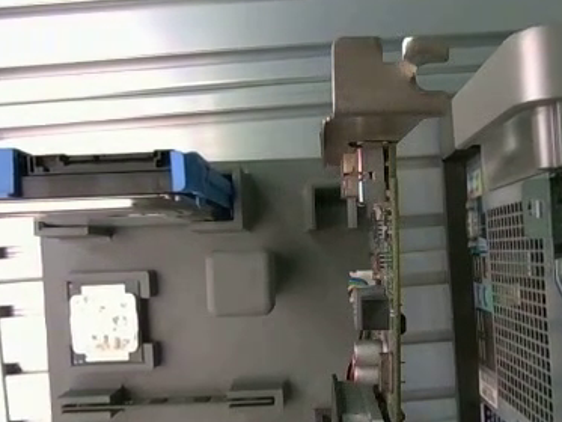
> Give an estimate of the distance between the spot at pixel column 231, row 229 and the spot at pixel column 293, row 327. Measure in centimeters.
8.3 centimeters
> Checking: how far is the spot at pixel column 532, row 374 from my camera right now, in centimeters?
27.5 centimeters
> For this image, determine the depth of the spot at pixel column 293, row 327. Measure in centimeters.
39.7 centimeters
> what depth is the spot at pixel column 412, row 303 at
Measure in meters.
0.397 meters
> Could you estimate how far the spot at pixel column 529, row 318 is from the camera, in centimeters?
27.6 centimeters
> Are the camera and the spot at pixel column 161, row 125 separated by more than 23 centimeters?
Yes
